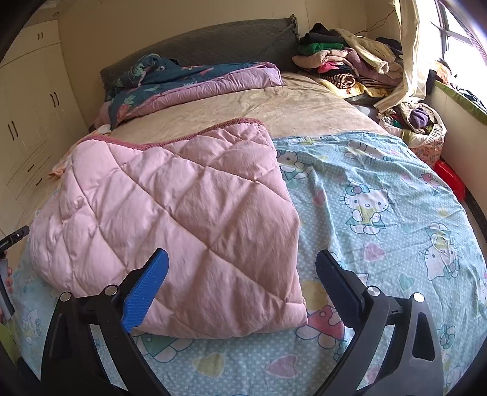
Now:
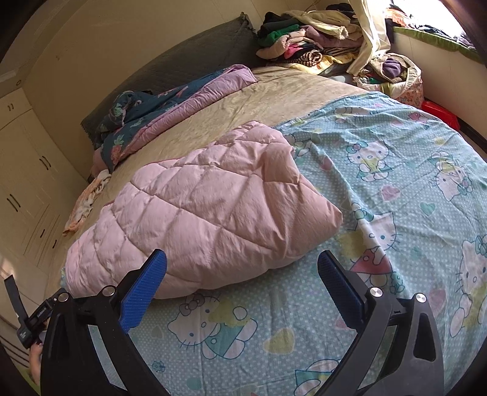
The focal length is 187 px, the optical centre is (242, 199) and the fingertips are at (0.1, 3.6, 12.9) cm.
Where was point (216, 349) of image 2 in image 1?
[149, 348]
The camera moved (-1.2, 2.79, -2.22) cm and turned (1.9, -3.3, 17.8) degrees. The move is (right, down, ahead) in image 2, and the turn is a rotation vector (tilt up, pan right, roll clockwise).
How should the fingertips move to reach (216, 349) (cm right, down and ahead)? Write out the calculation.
Same point in image 1: (149, 348)
Lens distortion: too large to triangulate
Estimated depth ~ 17.2 cm
Right of the camera ~ -3.1 cm
Down from the camera ~ 18.2 cm
Offset = (right, down, depth) - fingertips = (-3.1, 18.2, 17.2) - (0.1, 3.6, 12.9) = (-3.2, 14.6, 4.3) cm
Would the fingertips close on that exact spot? no
